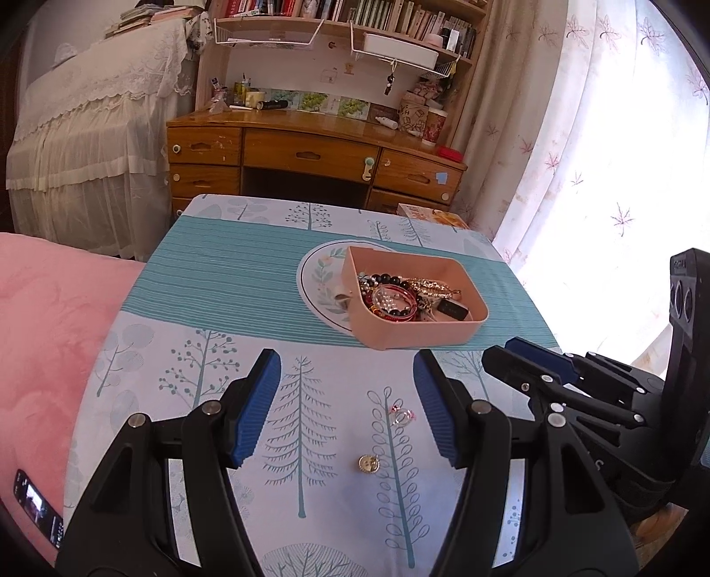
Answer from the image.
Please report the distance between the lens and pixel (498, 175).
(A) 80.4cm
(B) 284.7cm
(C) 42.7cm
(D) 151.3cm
A
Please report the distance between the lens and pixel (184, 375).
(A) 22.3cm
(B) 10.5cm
A
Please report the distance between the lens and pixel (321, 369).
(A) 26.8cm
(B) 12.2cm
A
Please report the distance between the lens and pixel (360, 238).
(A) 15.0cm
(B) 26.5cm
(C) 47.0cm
C
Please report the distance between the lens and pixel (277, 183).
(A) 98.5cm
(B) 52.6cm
A
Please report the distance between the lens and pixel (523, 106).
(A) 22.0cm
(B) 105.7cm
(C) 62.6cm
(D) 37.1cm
C
